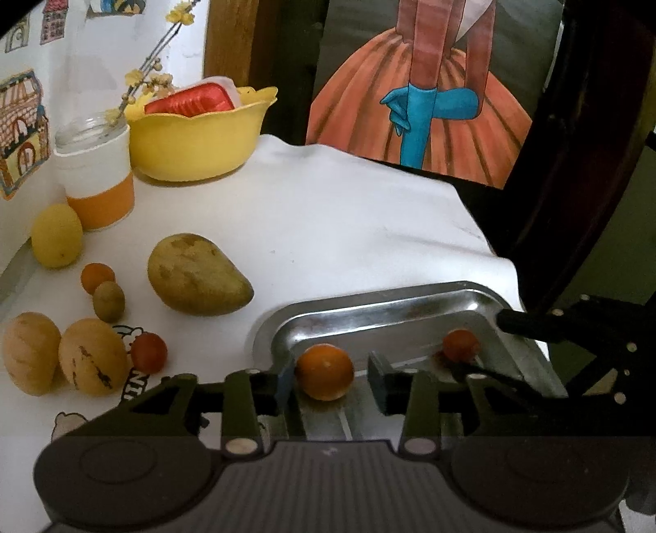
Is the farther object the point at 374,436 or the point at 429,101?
the point at 429,101

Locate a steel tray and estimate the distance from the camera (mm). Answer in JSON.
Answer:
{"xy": [381, 306], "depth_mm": 216}

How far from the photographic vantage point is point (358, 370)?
18.9 centimetres

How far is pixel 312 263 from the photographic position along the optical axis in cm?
26.2

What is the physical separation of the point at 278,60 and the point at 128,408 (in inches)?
27.77

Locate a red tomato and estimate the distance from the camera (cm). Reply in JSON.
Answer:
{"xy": [149, 351], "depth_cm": 15.2}

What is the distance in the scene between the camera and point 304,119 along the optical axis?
641 mm

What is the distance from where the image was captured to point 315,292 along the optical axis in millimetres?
237

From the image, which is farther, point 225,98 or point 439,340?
point 225,98

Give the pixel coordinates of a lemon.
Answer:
(56, 236)

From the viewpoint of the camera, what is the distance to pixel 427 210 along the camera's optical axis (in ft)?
1.23

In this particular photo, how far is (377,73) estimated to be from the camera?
0.56 m

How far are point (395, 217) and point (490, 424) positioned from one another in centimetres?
30.4

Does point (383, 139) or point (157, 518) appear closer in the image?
point (157, 518)

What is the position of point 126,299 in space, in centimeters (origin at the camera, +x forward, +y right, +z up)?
(19.5, -15.6, -1.2)

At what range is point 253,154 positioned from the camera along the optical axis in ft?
1.34

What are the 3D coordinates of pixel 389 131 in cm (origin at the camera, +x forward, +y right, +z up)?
(66.9, 14.3, 37.3)

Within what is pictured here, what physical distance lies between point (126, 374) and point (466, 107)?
32.43 inches

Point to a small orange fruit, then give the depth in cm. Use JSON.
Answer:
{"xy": [325, 371], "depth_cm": 16.0}

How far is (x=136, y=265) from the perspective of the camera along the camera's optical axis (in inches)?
8.77

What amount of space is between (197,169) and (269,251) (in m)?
0.15

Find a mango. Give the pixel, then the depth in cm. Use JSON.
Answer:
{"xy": [197, 275], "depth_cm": 17.2}

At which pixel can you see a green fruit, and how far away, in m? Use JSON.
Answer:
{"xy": [109, 300], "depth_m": 0.168}
